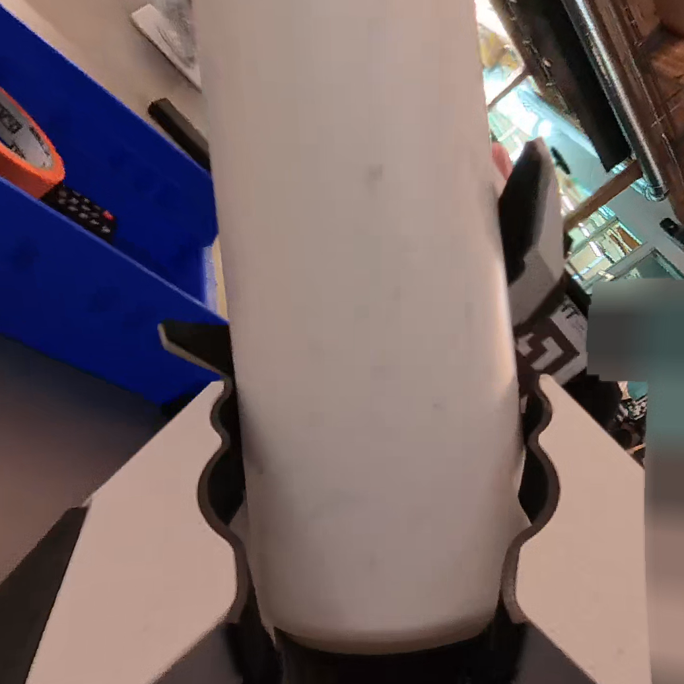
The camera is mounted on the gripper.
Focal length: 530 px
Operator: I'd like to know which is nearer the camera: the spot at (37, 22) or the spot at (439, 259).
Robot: spot at (439, 259)
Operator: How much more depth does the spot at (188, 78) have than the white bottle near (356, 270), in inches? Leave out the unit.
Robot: 42.5
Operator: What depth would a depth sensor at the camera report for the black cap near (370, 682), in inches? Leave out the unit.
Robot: 4.2
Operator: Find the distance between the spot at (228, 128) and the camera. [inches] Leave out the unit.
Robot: 4.9
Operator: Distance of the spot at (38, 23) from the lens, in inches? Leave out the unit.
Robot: 31.2
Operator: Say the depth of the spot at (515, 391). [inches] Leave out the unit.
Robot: 4.8
